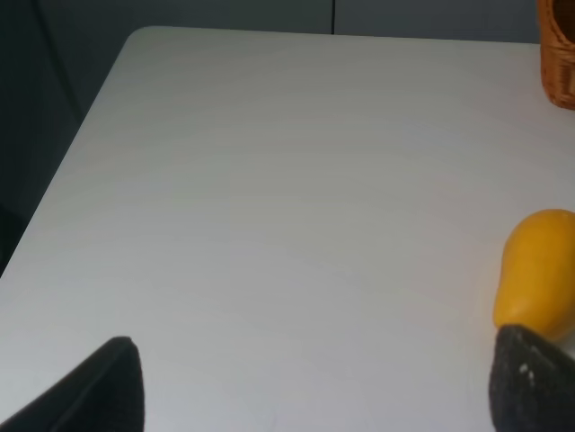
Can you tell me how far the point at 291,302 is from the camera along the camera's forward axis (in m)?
0.379

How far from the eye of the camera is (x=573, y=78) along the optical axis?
0.509m

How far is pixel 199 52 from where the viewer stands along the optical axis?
1.920 feet

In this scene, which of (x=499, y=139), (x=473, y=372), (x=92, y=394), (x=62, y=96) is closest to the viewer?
(x=92, y=394)

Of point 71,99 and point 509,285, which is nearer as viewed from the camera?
point 509,285

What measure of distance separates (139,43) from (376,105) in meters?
0.265

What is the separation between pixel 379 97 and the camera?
53.8 centimetres

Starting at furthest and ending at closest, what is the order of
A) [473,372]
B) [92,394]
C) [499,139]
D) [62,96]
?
[62,96], [499,139], [473,372], [92,394]

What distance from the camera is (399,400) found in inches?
13.18

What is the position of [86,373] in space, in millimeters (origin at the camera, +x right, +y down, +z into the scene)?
(-33, 26, 91)

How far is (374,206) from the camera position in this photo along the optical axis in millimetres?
442

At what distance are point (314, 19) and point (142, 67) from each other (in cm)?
25.3

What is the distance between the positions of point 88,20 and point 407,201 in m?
0.520

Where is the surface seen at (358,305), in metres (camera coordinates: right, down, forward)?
(0.050, 0.064, 0.378)

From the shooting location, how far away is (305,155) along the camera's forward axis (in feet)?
1.580

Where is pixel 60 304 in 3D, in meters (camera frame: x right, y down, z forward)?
(-0.154, 0.063, 0.376)

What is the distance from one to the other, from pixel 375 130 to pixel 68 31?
477 mm

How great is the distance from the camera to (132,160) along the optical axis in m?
0.475

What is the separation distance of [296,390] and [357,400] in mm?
38

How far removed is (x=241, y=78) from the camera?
0.557 metres

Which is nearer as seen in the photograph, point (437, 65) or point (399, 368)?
point (399, 368)

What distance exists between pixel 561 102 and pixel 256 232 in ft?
1.094

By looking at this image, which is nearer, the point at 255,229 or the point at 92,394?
the point at 92,394
